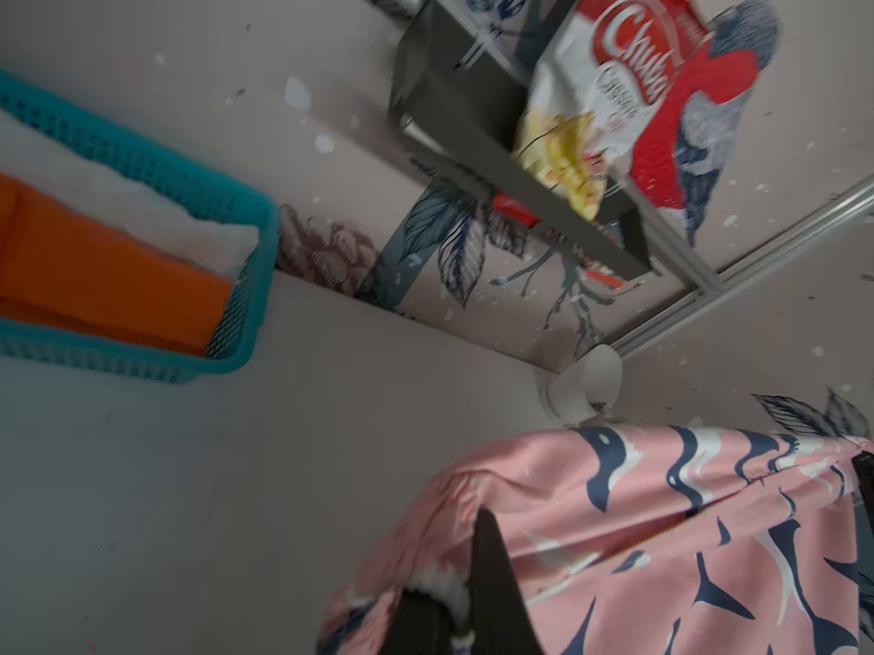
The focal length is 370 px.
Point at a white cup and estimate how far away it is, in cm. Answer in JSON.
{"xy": [581, 394], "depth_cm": 78.4}
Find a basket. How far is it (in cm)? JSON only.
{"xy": [210, 194], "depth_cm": 46.6}
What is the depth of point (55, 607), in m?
0.28
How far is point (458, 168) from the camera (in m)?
0.35
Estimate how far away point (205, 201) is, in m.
0.47
